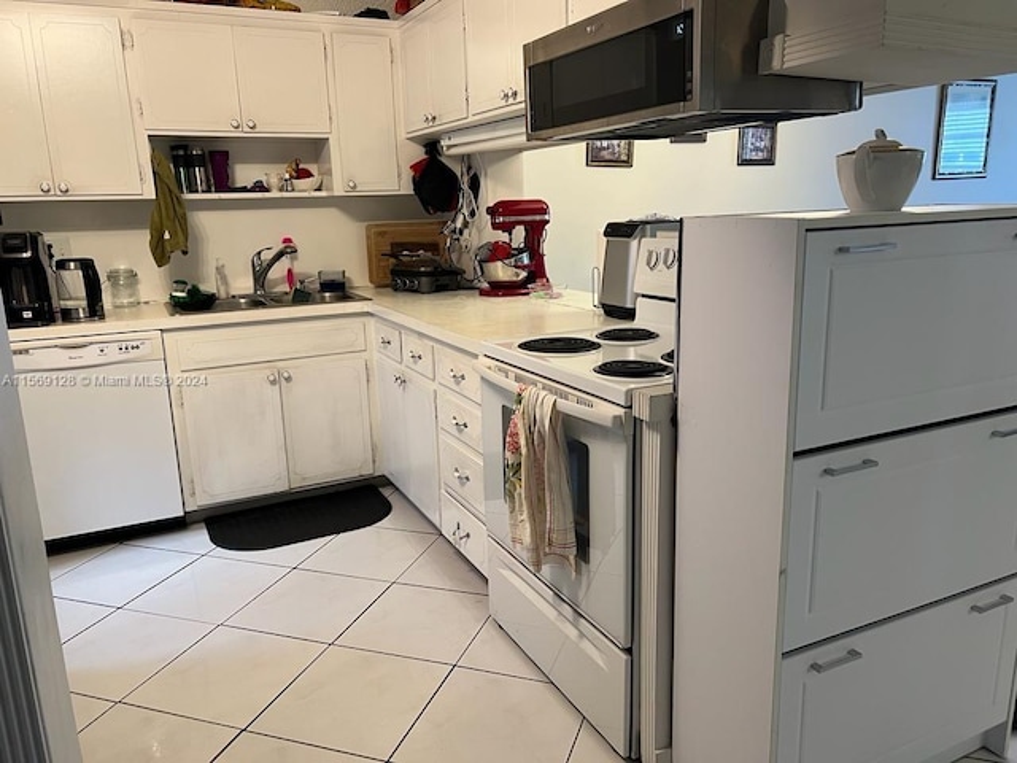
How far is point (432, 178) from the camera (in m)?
3.76
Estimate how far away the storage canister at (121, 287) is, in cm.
347.0
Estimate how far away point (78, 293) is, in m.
3.14
